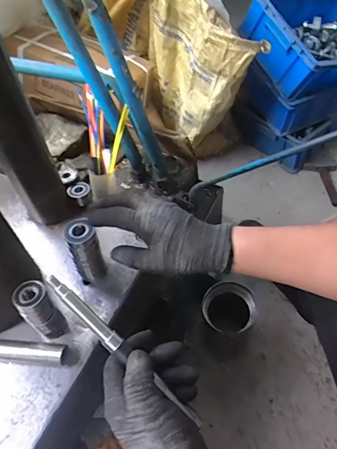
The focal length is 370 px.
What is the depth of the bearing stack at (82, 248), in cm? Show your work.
Edge pixels: (75, 220), (98, 282)
Actual span ≈ 8.9 cm
Span in pixels = √((98 - 75)² + (282 - 220)²) = 66 px
Distance from the camera = focal length × actual span / span in pixels = 370 × 8.9 / 66 = 49.9 cm
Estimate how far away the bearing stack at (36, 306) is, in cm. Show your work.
Edge pixels: (21, 283), (55, 338)
Actual span ≈ 7.9 cm
Span in pixels = √((55 - 21)² + (338 - 283)²) = 65 px
Distance from the camera = focal length × actual span / span in pixels = 370 × 7.9 / 65 = 45.0 cm
